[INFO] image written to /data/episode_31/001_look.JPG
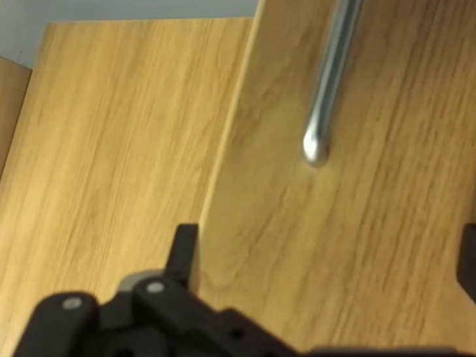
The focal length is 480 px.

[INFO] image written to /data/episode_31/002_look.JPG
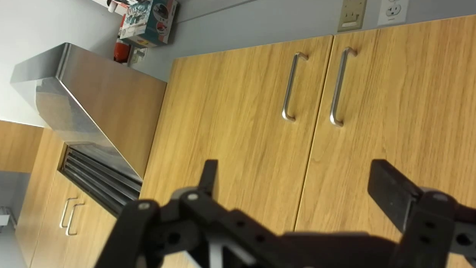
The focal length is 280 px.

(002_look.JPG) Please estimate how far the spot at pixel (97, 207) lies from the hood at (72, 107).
Between the spot at pixel (97, 207) and the hood at (72, 107), the distance is 37.1 cm.
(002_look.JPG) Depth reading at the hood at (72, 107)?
Seen from the camera, the hood at (72, 107) lies at a depth of 67.1 cm.
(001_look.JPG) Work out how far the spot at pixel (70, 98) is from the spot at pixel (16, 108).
The actual distance between the spot at pixel (70, 98) and the spot at pixel (16, 108) is close to 11.4 cm.
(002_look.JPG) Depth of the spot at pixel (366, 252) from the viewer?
The distance from the camera to the spot at pixel (366, 252) comes out to 8.8 cm.
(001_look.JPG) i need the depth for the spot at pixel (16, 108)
The camera is separated from the spot at pixel (16, 108) by 63.0 cm.
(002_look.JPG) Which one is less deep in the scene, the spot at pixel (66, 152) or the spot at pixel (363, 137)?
Of the two, the spot at pixel (66, 152) and the spot at pixel (363, 137), the one nearest the camera is the spot at pixel (363, 137).
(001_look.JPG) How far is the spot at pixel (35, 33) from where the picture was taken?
Relative to the camera, the spot at pixel (35, 33) sits at a depth of 137.2 cm.
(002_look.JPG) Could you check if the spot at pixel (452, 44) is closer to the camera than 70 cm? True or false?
true
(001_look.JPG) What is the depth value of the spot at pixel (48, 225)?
Measured from the camera, the spot at pixel (48, 225) is 54.5 cm away.
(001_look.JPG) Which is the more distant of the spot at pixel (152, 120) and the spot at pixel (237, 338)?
Of the spot at pixel (152, 120) and the spot at pixel (237, 338), the one farther from the camera is the spot at pixel (152, 120).
